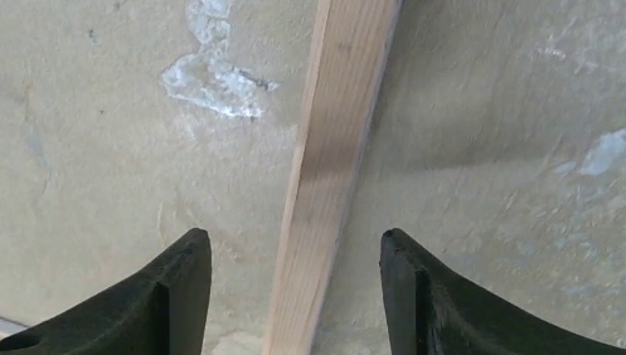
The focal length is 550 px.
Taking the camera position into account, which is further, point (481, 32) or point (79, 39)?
point (79, 39)

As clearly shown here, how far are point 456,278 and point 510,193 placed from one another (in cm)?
6.7

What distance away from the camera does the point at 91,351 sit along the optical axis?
67 millimetres

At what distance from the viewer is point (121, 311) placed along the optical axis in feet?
0.29

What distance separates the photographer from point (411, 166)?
0.17 metres

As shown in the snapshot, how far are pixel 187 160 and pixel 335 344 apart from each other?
0.10 m

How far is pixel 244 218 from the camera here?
0.20 m

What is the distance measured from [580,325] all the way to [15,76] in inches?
8.24

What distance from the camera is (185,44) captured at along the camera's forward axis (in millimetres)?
160

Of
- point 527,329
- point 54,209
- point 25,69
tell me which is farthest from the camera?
point 54,209

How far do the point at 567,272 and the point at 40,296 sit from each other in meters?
0.23

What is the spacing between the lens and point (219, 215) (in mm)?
197

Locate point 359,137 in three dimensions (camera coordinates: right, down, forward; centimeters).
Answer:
(1.3, -1.1, 15.7)

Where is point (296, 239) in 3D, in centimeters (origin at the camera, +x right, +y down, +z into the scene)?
(-0.6, 2.1, 18.3)

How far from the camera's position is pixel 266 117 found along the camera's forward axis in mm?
168

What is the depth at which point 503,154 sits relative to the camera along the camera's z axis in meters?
0.16

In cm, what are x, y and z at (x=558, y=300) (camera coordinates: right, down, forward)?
(8.1, 4.1, 18.2)

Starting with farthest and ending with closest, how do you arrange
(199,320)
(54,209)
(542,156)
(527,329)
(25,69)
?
(54,209), (25,69), (542,156), (199,320), (527,329)

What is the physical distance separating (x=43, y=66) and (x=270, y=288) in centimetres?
11.4

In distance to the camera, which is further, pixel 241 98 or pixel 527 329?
pixel 241 98

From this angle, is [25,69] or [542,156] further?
[25,69]

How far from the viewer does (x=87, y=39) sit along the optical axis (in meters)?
0.17

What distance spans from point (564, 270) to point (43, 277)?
21.7 centimetres
